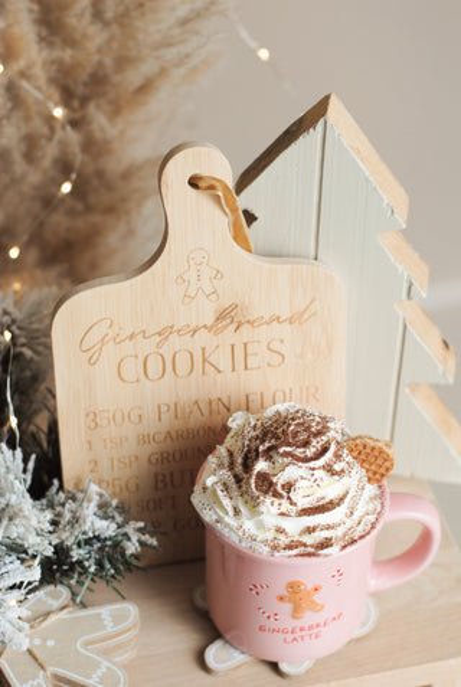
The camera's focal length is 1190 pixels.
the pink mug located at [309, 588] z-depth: 57.9 cm
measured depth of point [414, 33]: 72.0 cm
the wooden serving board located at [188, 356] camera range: 63.3 cm
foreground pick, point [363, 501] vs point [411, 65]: Point [363, 501]
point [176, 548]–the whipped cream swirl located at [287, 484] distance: 13.4 cm
